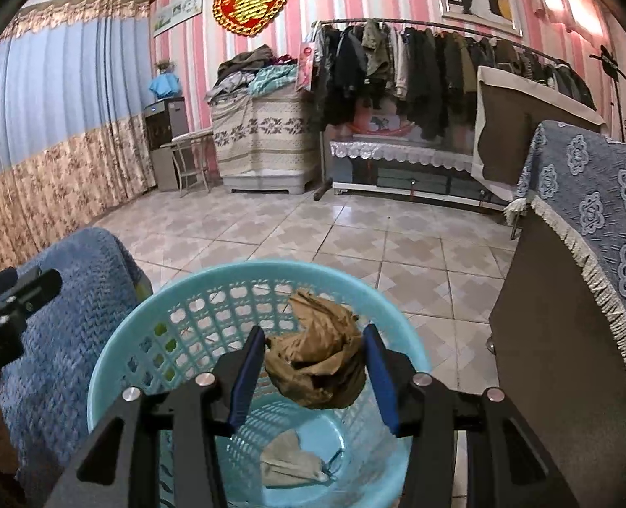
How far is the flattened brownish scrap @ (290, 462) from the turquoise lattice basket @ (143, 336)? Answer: 0.24 metres
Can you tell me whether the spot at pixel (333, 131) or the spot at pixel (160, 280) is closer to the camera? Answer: The spot at pixel (160, 280)
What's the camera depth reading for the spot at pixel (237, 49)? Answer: 1.81 metres
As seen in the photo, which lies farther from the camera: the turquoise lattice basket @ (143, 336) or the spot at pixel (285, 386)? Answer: The turquoise lattice basket @ (143, 336)
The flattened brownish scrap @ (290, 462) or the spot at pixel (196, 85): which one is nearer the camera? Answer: The flattened brownish scrap @ (290, 462)
